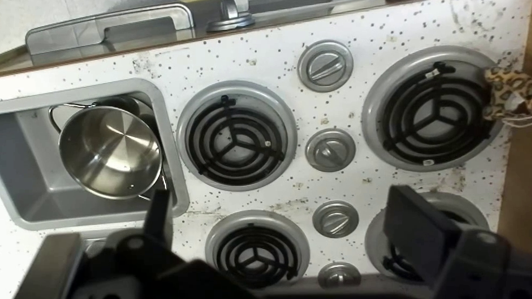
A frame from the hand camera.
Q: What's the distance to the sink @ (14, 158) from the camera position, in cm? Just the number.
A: 52.4
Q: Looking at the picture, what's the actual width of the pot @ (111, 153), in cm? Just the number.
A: 12.9
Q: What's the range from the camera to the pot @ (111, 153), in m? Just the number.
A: 0.498
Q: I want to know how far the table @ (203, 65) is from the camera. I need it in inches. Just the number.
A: 15.6
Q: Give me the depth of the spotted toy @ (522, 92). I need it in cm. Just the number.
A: 32.7
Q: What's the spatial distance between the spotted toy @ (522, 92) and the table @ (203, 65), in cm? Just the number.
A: 27.7
